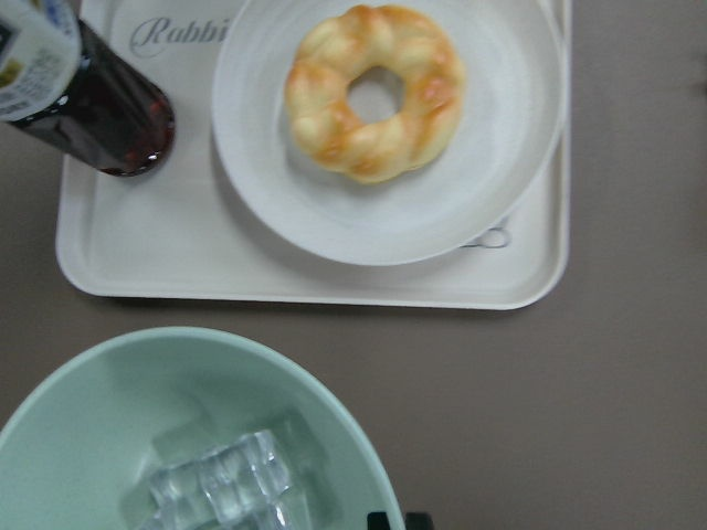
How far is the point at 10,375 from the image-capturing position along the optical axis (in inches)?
12.67

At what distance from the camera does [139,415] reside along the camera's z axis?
0.630 ft

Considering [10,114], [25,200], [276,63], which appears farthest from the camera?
[25,200]

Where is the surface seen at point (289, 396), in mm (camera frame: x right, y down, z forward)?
(-24, 50, 189)

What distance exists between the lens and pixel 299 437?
7.73 inches

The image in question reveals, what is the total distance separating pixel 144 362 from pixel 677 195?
0.947 ft

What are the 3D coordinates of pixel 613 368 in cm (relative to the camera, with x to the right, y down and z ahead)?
(14.4, 5.8, 28.3)

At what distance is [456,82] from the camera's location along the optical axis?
279 millimetres

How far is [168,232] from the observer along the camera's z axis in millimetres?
318

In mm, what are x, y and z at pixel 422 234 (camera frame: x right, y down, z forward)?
(38, -16, 289)

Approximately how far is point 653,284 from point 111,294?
12.41 inches

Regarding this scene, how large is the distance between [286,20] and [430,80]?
0.100 meters

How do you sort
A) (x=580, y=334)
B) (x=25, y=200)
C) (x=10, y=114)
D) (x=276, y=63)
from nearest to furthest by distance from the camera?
(x=10, y=114) → (x=580, y=334) → (x=276, y=63) → (x=25, y=200)

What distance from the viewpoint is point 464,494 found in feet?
0.935

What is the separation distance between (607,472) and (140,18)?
0.396 metres

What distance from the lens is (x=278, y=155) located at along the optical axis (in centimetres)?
30.4

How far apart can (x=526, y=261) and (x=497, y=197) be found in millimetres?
40

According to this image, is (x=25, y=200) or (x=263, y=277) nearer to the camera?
(x=263, y=277)

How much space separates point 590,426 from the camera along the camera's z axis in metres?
0.281

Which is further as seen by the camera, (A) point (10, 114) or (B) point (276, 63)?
(B) point (276, 63)

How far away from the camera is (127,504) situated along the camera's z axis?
196 millimetres

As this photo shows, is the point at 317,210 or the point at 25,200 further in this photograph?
the point at 25,200

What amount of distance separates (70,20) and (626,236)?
12.06 inches
